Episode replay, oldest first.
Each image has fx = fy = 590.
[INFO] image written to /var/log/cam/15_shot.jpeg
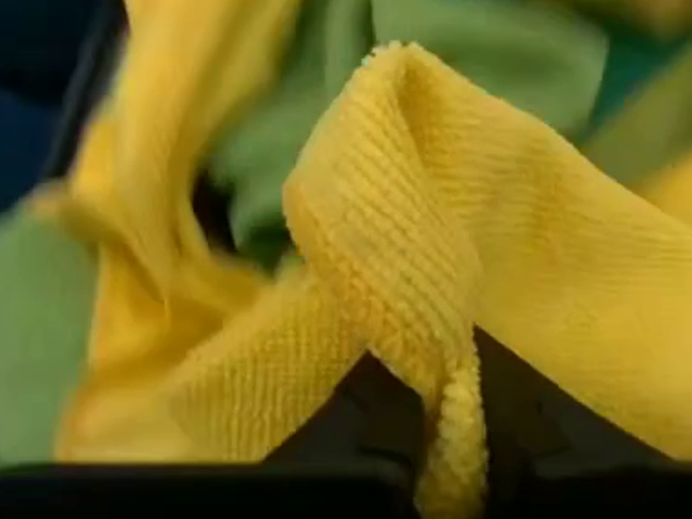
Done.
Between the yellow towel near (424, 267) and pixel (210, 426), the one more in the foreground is the yellow towel near (424, 267).
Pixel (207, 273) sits 15.8 centimeters from the camera.
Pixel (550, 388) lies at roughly 7.4 centimeters from the camera.
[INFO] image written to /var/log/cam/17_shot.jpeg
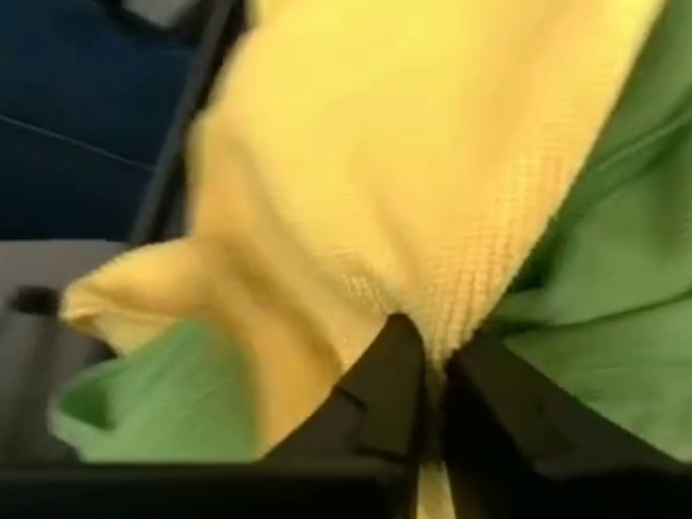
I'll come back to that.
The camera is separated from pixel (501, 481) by 7.0 centimeters.
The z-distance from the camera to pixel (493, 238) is 9.8 centimeters.
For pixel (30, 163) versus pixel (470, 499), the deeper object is pixel (30, 163).
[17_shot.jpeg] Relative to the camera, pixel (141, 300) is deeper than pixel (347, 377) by 9.6 centimeters.
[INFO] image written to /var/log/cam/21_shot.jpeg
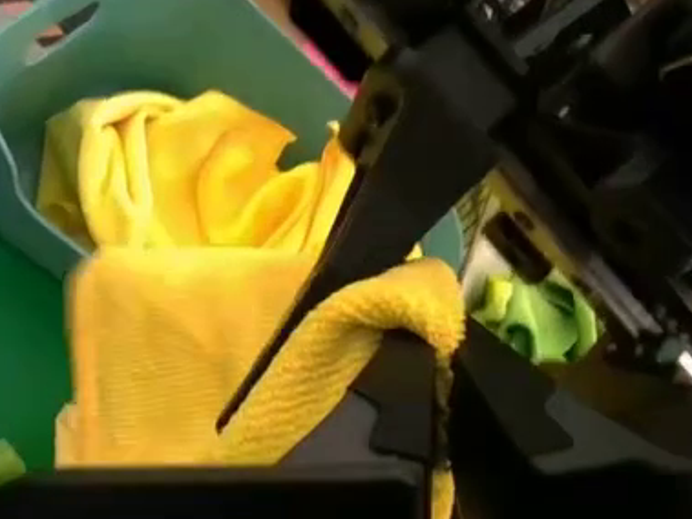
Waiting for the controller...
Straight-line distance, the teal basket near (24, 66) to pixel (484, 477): 31.5 centimeters.
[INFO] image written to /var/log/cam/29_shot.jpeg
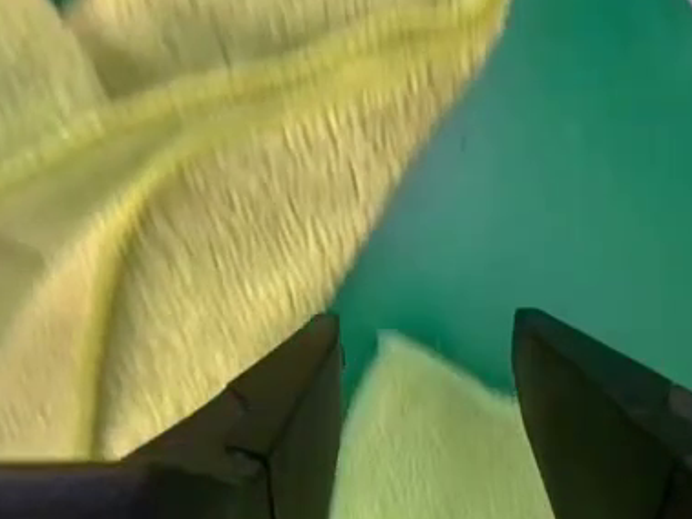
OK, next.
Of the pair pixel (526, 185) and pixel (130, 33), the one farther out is pixel (526, 185).
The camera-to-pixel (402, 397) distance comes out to 14.1 centimeters.
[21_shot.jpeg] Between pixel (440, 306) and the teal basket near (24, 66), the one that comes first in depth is pixel (440, 306).
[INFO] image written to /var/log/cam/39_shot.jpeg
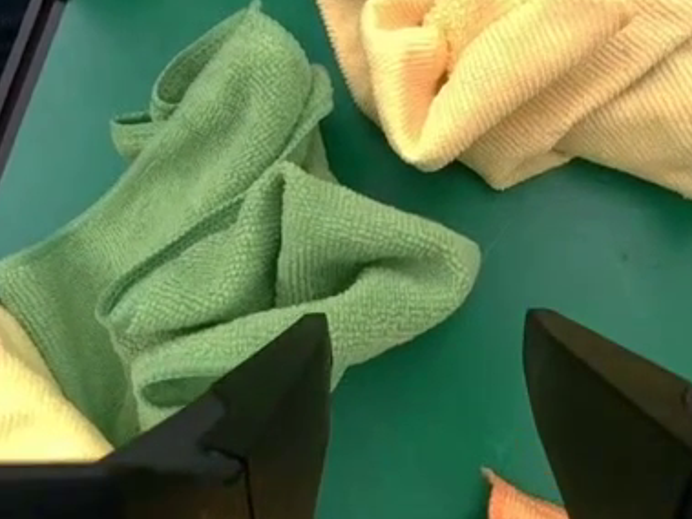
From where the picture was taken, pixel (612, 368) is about 7.9 centimeters away.
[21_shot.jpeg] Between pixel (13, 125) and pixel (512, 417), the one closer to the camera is pixel (512, 417).
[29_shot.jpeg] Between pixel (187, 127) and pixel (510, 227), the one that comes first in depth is pixel (187, 127).
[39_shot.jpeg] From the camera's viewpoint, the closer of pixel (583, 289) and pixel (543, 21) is pixel (543, 21).
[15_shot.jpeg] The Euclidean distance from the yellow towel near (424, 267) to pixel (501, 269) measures 3.8 centimeters.
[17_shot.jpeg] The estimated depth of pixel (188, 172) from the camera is 21.7 centimeters.
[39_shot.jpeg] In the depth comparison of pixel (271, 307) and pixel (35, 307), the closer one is pixel (271, 307).
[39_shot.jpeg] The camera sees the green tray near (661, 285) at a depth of 22.5 centimeters.
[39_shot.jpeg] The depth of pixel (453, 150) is 19.1 centimeters.
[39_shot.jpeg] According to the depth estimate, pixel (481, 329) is 23.4 centimeters from the camera.
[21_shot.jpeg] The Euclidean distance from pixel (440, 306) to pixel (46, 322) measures 31.4 centimeters.
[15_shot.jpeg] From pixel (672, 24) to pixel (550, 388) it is 17.8 centimeters.
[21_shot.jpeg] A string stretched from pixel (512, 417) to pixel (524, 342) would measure 41.1 centimeters.
